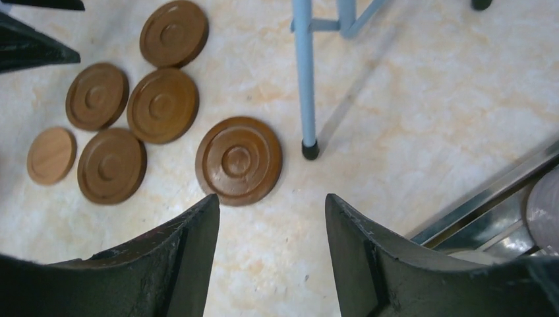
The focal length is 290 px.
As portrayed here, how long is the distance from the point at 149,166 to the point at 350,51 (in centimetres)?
29.9

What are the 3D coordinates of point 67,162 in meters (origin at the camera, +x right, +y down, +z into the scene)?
(-0.314, 0.002, 0.418)

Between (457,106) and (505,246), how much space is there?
0.142 m

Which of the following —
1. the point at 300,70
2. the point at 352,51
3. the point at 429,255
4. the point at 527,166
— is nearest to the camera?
the point at 429,255

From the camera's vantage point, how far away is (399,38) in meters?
0.329

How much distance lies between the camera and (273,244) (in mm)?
318

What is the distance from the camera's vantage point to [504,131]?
0.281 m

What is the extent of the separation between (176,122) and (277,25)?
7.31 inches

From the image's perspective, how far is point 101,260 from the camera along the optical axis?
6.7 cm

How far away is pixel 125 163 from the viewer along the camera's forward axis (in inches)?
15.14

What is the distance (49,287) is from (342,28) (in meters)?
0.327

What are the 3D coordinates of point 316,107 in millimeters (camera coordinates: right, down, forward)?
(44, -62, 338)

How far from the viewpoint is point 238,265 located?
1.063 ft

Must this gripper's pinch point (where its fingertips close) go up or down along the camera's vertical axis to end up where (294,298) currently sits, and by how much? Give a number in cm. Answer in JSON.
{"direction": "down", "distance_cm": 12.6}

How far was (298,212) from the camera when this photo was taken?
0.318m

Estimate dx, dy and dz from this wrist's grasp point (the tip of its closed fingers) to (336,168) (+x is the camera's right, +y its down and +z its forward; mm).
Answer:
(67, -12, 168)

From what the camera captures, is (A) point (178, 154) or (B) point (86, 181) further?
(B) point (86, 181)

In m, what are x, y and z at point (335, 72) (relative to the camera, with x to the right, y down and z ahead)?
(0.066, -0.105, 0.341)

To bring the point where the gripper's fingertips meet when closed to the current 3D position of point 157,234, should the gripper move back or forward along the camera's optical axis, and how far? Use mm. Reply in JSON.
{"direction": "back", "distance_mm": 58}

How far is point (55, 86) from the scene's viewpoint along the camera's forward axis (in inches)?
18.31

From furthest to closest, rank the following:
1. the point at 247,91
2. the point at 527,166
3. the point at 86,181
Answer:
the point at 86,181, the point at 247,91, the point at 527,166

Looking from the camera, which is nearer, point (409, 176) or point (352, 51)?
point (409, 176)

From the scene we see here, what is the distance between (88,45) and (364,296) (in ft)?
1.837

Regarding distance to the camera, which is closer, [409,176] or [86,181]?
[409,176]

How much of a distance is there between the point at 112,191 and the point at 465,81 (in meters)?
0.448

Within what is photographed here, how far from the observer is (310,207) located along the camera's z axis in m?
0.316

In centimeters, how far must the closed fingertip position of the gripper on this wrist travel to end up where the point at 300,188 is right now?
17.7
